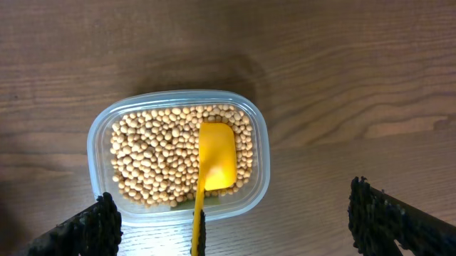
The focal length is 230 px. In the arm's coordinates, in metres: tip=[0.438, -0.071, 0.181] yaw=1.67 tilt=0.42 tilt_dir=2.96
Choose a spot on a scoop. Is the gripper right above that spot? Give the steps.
Scoop: at (217, 146)
Going straight down, the gripper lands at: (210, 162)
Offset right in the image ~ 0.007 m
Offset up in the image ~ 0.015 m
Image right, in the arm's axes = (cos(yaw), sin(yaw)) = (cos(1.67), sin(1.67)) = (-0.099, 0.995)
Image up, in the arm's axes = (-sin(yaw), cos(yaw)) = (-0.995, -0.099)
Move = offset right * image right + offset up * image up = 0.007 * (-0.099, 0.995) + 0.015 * (-0.995, -0.099) = (-0.016, 0.005) m
Goal = tip + move = (0.438, -0.071) + (-0.016, 0.005) = (0.422, -0.066) m
Length of the move = sqrt((-0.016)**2 + 0.005**2) = 0.017 m
Lined up (within 0.02 m)? 0.017 < 0.02, so yes
